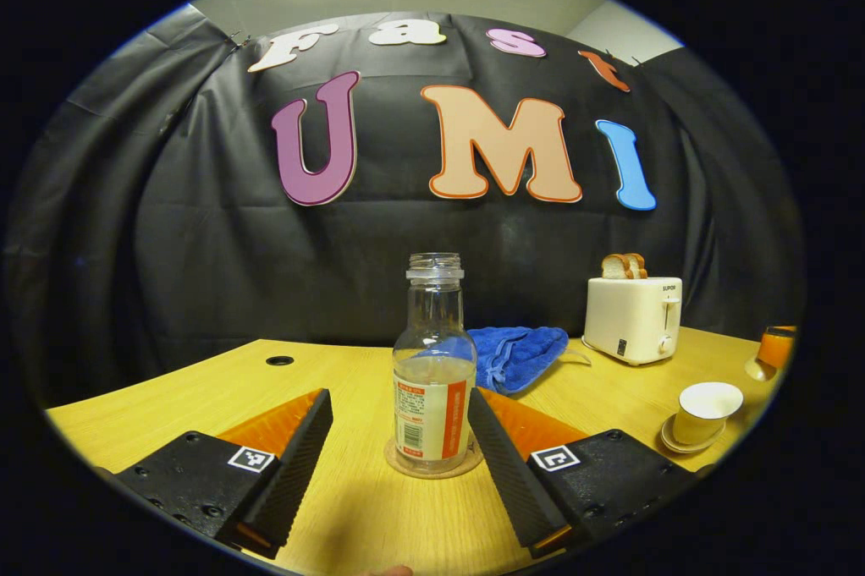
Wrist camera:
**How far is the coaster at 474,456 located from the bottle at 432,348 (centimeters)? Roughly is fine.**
Around 13 centimeters.

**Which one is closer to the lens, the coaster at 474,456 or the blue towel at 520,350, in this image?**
The coaster.

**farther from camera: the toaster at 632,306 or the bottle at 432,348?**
The toaster.

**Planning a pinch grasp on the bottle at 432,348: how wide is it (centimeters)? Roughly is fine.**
Around 5 centimeters.

